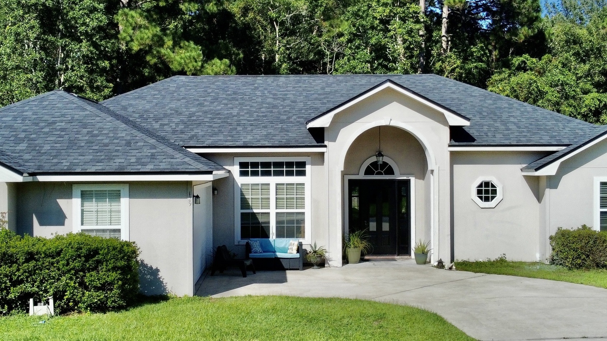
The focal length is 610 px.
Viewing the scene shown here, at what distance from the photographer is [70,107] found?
49.4 feet

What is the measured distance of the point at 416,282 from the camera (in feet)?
45.1

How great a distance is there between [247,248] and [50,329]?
265 inches

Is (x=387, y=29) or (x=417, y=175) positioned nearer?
(x=417, y=175)

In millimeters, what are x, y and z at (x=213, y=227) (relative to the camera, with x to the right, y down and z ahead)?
(-2336, 1478, 15824)

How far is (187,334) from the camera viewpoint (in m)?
8.86

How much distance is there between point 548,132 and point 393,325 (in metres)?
10.1

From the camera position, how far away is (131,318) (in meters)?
9.89

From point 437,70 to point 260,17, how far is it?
11.0 meters

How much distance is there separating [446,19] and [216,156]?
920 inches

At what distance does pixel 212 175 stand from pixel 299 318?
344 centimetres

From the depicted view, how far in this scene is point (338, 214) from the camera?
1577 centimetres

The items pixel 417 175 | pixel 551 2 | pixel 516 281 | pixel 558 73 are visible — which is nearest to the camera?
pixel 516 281

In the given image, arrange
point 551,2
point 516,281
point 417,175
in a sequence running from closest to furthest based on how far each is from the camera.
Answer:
point 516,281 < point 417,175 < point 551,2

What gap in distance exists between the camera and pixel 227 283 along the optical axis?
13662 millimetres

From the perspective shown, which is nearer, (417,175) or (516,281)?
(516,281)

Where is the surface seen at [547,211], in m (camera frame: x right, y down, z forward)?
(6.34, 1.06, 16.18)

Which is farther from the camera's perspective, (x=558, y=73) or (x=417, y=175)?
(x=558, y=73)

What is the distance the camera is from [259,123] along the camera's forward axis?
16.9 meters

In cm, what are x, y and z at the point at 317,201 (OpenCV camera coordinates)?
(35, 81, 1590)

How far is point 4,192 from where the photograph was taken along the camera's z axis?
37.3 feet

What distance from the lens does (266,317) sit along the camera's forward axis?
998 centimetres

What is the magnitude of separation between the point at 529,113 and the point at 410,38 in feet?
45.3
